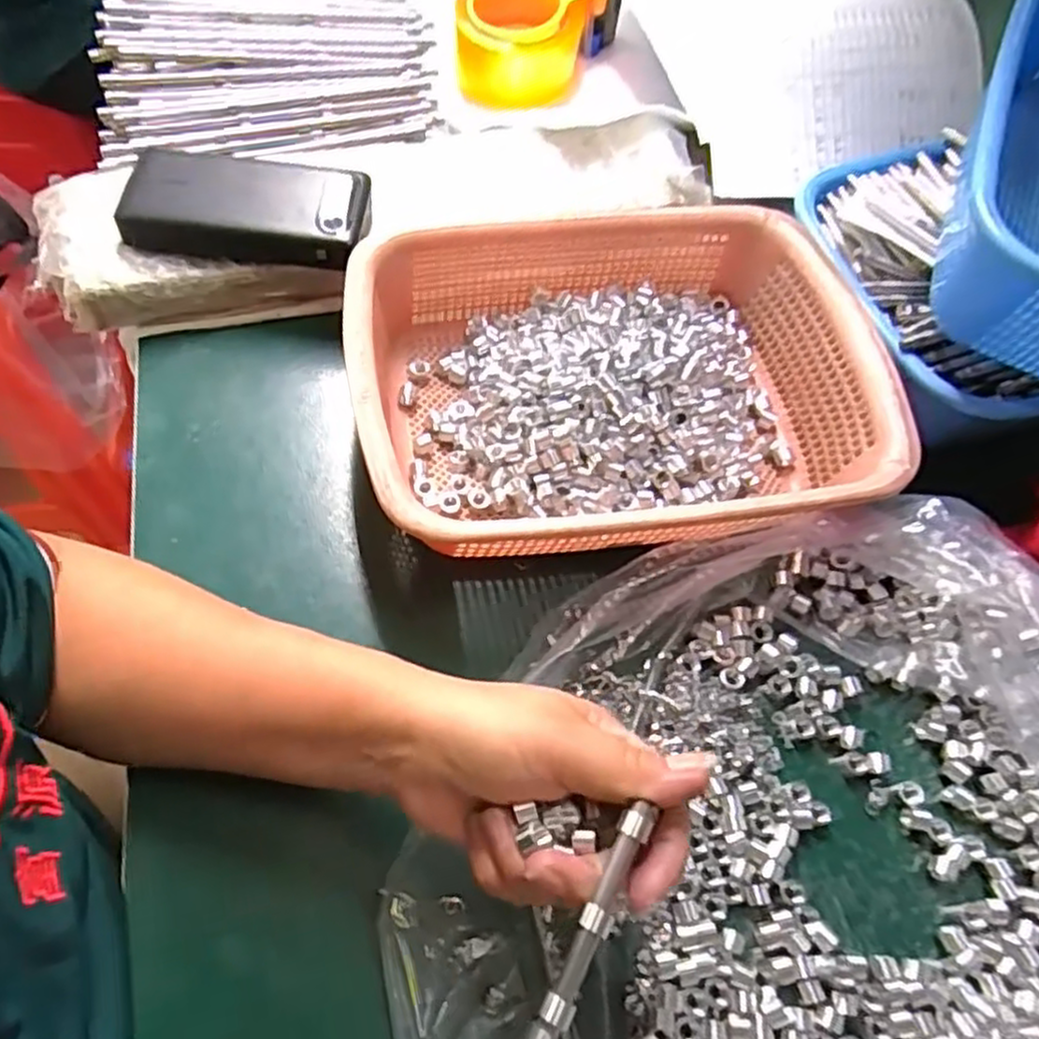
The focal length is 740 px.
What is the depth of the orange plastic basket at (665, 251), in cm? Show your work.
Endpoints: (351, 405), (889, 354)
Actual size: about 32.2 cm
Size in the image = sqrt((889 - 351)^2 + (405 - 354)^2) = 540 px
Distance from the camera = focal length * actual size / size in the image = 740 * 32.2 / 540 = 44.1 cm
